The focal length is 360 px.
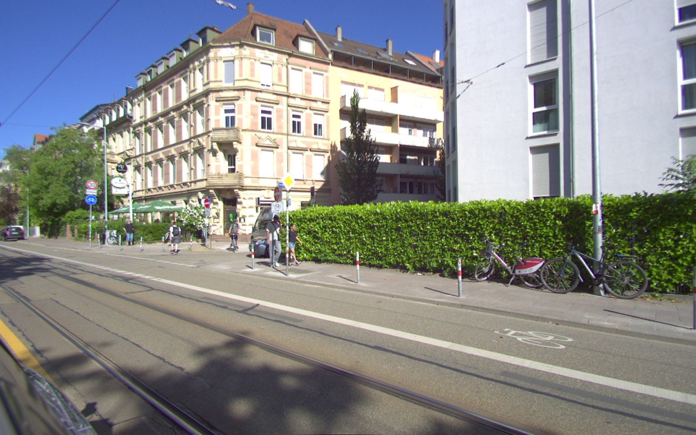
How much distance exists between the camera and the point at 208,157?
29.3m

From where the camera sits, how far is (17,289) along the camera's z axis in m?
8.86

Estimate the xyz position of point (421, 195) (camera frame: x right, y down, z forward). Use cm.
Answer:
(815, -209, 3722)

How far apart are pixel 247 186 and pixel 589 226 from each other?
81.1ft

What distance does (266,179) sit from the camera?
2935 centimetres

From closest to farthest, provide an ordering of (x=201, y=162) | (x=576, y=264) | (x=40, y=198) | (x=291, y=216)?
(x=576, y=264), (x=291, y=216), (x=201, y=162), (x=40, y=198)

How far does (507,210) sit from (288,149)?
23698 millimetres

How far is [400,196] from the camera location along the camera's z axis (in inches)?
1355

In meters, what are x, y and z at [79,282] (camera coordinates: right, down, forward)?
(-7.25, 1.78, 9.99)

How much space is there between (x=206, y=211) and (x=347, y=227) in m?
16.3

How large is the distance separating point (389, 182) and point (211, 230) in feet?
55.4

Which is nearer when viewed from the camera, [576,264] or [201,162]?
[576,264]

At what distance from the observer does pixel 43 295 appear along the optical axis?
7985 millimetres

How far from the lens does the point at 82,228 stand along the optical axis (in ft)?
105

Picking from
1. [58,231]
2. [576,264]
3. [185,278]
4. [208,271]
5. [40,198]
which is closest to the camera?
[576,264]

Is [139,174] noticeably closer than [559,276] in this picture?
No

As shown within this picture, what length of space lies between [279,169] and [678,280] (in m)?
26.4

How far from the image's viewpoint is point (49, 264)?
51.2 feet

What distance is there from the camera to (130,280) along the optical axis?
1035 cm

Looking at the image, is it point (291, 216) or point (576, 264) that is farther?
point (291, 216)

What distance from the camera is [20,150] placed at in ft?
181

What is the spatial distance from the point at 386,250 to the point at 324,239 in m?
2.64

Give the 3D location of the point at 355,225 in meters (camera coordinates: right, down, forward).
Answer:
(0.41, 0.28, 11.80)
